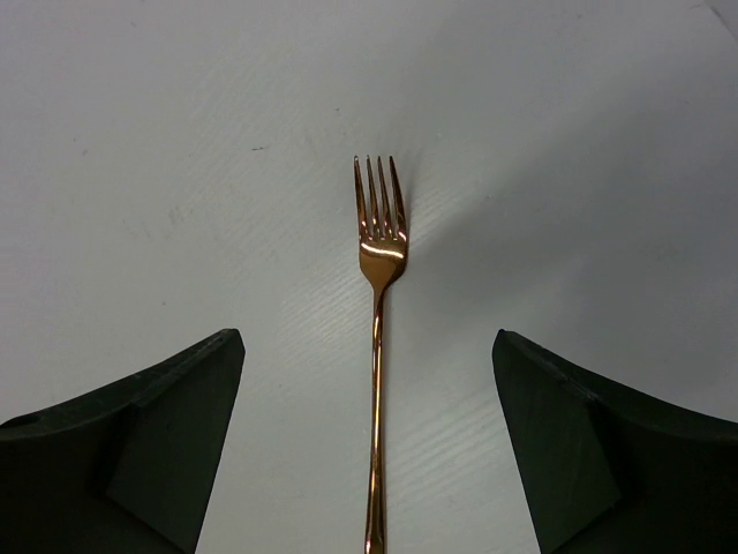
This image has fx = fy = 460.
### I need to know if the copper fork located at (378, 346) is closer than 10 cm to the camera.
no

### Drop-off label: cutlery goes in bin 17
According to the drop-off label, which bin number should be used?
Bin 17

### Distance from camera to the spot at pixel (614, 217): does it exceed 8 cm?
yes

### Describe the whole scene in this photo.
A shiny copper-coloured fork lies on a pale, lightly marked surface with its tines pointing towards the top of the photo. Dark gripper fingers reach in from the lower left and lower right, on either side of the handle. A soft shadow falls across the right side of the surface.

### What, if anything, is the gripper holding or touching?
The gripper is open and doesn't appear to be holding anything.

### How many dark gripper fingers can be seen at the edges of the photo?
Two fingers

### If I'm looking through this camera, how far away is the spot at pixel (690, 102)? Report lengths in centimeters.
17.0

